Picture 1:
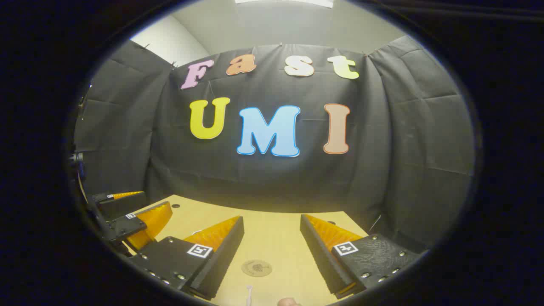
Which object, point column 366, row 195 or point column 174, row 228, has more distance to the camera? Point column 366, row 195.
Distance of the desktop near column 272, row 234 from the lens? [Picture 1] 49.2 cm.
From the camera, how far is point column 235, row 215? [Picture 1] 64.4 cm.
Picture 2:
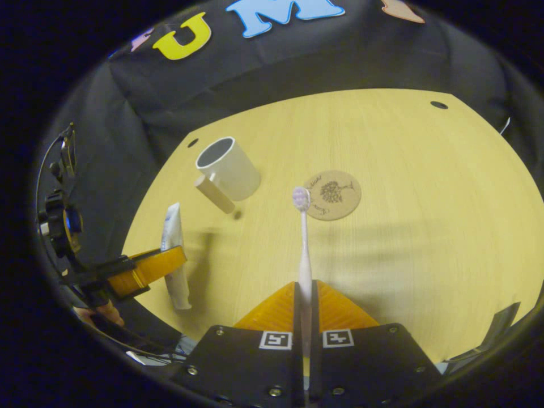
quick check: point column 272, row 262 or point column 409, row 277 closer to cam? Point column 409, row 277.
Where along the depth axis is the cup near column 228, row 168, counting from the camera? 24.7 cm.
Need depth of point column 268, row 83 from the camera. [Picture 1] 72.1 cm.
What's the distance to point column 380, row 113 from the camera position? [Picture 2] 31.4 cm.
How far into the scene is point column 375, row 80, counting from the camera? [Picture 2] 38.0 cm.
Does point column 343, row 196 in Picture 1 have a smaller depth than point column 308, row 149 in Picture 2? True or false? False.
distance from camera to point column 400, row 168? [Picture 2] 21.4 cm.
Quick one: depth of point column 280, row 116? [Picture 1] 69.9 cm.
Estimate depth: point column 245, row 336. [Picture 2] 6.4 cm.
